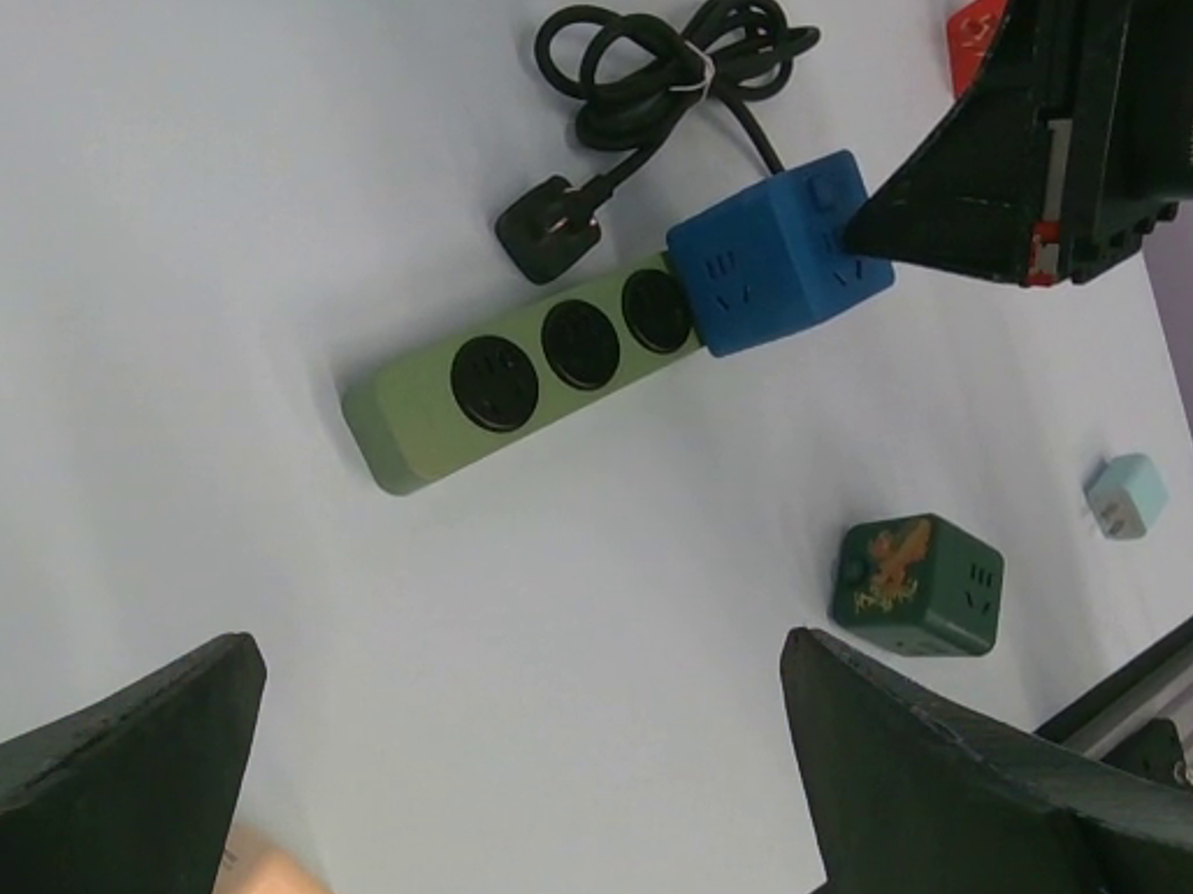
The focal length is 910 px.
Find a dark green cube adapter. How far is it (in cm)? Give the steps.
Position in the image: (920, 586)
Opposite edges: (835, 576), (1001, 595)
Size in the image = √((1001 − 835)² + (595 − 576)²) = 167 px
Actual size ≈ 7.9 cm
Depth = focal length × actual size ÷ size in the image = 910 × 7.9 ÷ 167 = 43.0 cm
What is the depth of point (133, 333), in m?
0.305
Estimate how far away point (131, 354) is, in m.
0.303
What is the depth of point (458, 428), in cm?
33.3
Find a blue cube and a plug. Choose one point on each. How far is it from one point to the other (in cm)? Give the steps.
Blue cube: at (764, 270), depth ≈ 35.7 cm
Plug: at (548, 231), depth ≈ 37.3 cm
Gap in the image plane ≈ 8.7 cm
Depth gap = 37.3 − 35.7 = 1.6 cm
Total distance = √(gap in the image plane² + depth gap²) = √(8.7² + 1.6²) = 8.8 cm
